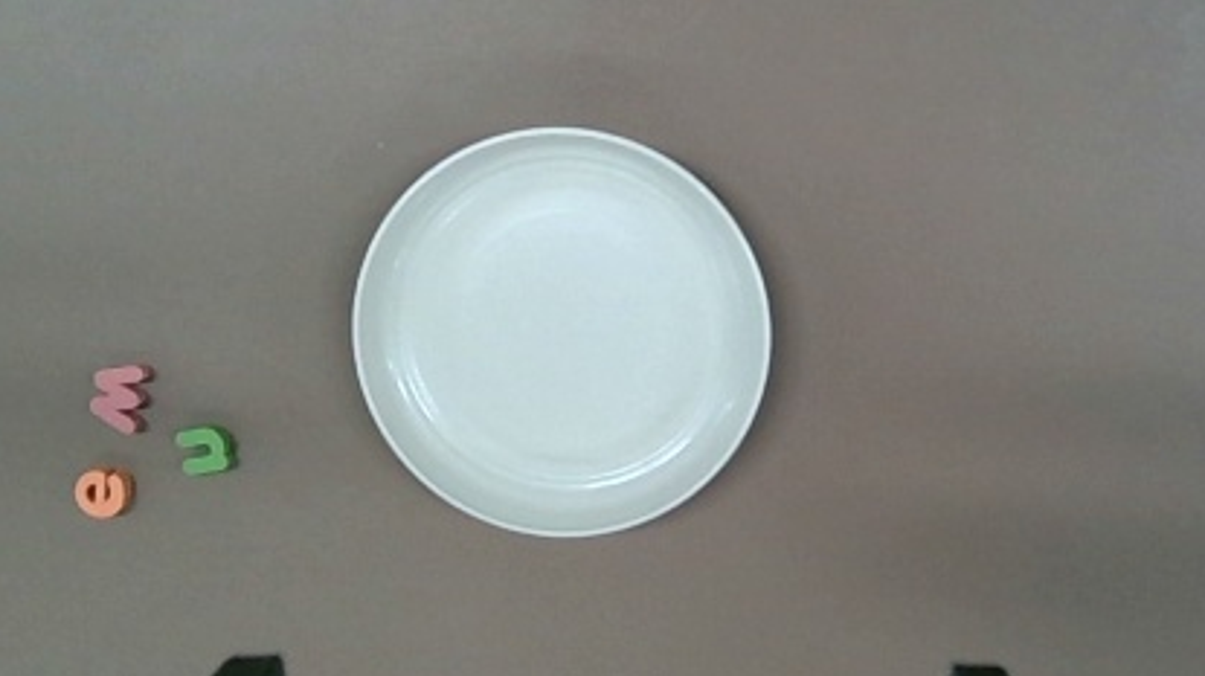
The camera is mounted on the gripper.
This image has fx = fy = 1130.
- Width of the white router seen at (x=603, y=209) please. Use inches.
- I can't find the white router in this picture.
- At which pixel can you see the beige plate, and how far away, in inches?
- (x=564, y=329), 21.8 inches
